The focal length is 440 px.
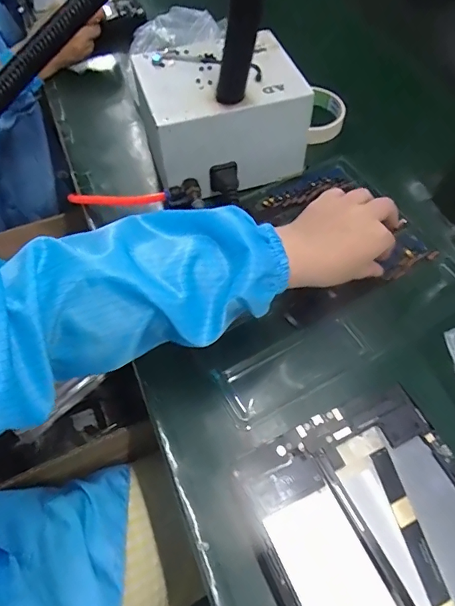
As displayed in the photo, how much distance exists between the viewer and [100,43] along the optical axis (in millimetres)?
656

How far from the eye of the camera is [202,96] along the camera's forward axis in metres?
0.421

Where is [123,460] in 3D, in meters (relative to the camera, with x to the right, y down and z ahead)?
(-0.137, 0.207, 0.582)

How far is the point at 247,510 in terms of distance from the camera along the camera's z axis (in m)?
0.304

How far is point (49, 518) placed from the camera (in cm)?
46.2

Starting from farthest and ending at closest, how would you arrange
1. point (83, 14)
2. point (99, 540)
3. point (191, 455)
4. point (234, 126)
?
1. point (99, 540)
2. point (234, 126)
3. point (191, 455)
4. point (83, 14)

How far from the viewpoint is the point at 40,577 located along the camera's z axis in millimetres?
411

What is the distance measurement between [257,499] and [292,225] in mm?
214

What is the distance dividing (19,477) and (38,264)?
13.08 inches

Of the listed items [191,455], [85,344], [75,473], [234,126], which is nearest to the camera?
[85,344]

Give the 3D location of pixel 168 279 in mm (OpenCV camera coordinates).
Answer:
(-41, -16, 303)

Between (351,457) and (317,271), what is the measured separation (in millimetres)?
141

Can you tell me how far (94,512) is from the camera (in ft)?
1.631

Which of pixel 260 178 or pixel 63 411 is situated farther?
pixel 63 411

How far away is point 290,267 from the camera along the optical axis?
1.133 feet

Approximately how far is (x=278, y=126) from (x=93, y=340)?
29.1cm

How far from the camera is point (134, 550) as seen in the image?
0.489 meters

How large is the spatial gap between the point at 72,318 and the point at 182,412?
134 mm

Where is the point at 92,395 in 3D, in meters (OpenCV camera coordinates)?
(-0.208, 0.143, 0.684)

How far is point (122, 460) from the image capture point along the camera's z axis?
22.84 inches

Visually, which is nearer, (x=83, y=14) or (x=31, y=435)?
(x=83, y=14)
